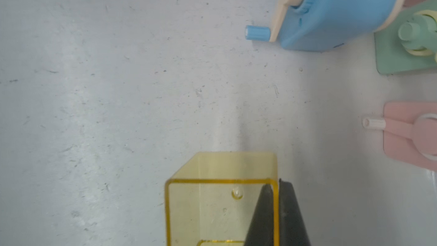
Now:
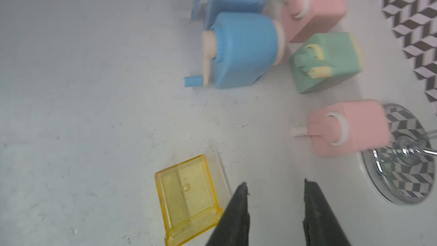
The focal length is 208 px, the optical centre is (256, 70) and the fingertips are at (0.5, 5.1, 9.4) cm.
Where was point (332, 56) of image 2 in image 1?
out of view
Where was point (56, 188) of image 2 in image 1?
[91, 134]
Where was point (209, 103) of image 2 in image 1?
[270, 65]
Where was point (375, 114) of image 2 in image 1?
out of view
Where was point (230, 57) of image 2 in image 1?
[324, 8]
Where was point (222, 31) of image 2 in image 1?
out of view
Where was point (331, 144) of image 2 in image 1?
[423, 155]
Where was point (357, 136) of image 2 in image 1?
out of view
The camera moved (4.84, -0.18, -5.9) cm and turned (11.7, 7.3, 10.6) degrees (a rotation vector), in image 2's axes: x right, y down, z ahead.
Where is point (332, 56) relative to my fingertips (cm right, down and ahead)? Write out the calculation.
Match in image 1: out of view, so can't triangulate
Depth by eye ≈ 24.3 cm
Right of the camera = (x - centre x) × depth / focal length = (332 - 256) × 24.3 / 208 = 8.9 cm
Down from the camera = (y - centre y) × depth / focal length = (56 - 70) × 24.3 / 208 = -1.6 cm
From the fingertips = (right, down, depth) - fingertips = (8.9, -1.6, 24.3) - (0.5, 5.1, 9.4) = (8.4, -6.7, 14.9) cm
Would closing now pinch that exact spot? no
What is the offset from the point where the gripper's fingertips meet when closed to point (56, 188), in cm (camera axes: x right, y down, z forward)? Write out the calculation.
Match in image 1: (91, 134)
Lens distortion: small, but non-square pixels can throw off triangulation
Depth by eye ≈ 17.5 cm
Right of the camera ≈ -17.0 cm
Down from the camera ≈ 9.3 cm
From the fingertips = (right, down, depth) - fingertips = (-17.0, 9.3, 17.5) - (0.5, 5.1, 9.4) = (-17.5, 4.2, 8.1) cm
Would closing now pinch that exact spot? no
